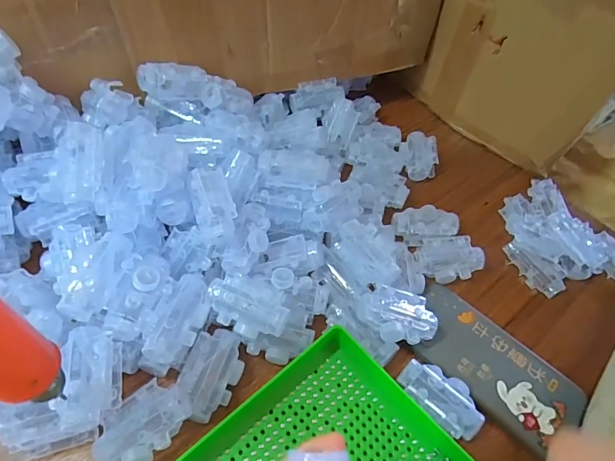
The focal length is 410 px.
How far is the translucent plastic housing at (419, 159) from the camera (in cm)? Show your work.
Opposite edges: (418, 131), (418, 181)
Real size ≈ 6.6 cm
Size in the image = 181 - 131 = 50 px
Depth = focal length · real size / size in the image = 410 · 6.6 / 50 = 54.1 cm
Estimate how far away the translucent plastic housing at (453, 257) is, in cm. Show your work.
Opposite edges: (414, 257), (485, 257)
Real size ≈ 7.5 cm
Size in the image = 485 - 414 = 71 px
Depth = focal length · real size / size in the image = 410 · 7.5 / 71 = 43.3 cm
